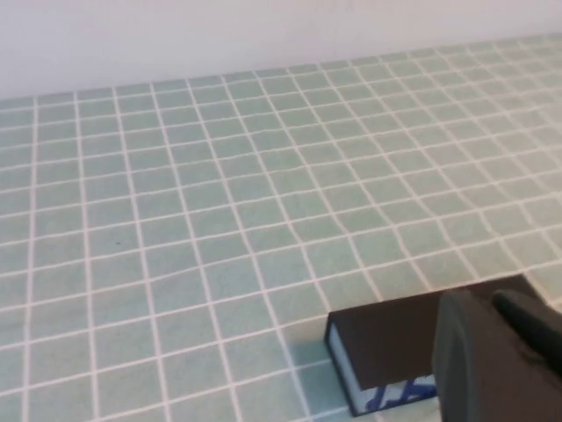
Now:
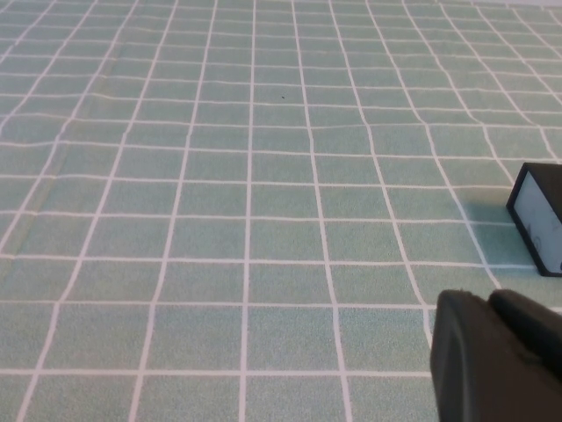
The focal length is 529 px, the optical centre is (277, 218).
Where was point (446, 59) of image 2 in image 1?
[267, 156]
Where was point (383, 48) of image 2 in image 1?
[210, 152]
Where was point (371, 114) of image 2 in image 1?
[204, 247]
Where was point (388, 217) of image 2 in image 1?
[226, 382]
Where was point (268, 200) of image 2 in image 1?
[114, 392]
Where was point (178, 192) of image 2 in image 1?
[25, 404]
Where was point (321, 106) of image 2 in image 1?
[157, 247]
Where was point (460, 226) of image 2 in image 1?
[287, 376]
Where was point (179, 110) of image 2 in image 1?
[13, 287]
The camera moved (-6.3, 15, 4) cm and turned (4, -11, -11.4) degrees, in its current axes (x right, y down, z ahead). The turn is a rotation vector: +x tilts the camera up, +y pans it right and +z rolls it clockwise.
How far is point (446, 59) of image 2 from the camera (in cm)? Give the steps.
Same point in image 1: (267, 156)
Lens distortion: small
With the camera's turn undone = (267, 156) rotated by (-4, 11, 11.4) degrees = (378, 202)
Shift in y = 202 − 59 = 143 px
Pixels from centre = 202 − 218 = -16 px
Depth = (focal length × move down − pixels from centre × move ahead) ÷ shift = (529 × 15 − (-16) × 4) ÷ 143 = (7935 − (-64)) ÷ 143 = 7999 ÷ 143 = 55.9 cm
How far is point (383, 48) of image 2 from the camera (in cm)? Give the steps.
Same point in image 1: (210, 152)
Lens distortion: small
With the camera's turn undone = (210, 152) rotated by (-4, 11, 11.4) degrees = (322, 188)
Shift in y = 188 − 48 = 140 px
Pixels from centre = 188 − 218 = -30 px
Depth = (focal length × move down − pixels from centre × move ahead) ÷ shift = (529 × 15 − (-30) × 4) ÷ 140 = (7935 − (-120)) ÷ 140 = 8055 ÷ 140 = 57.5 cm
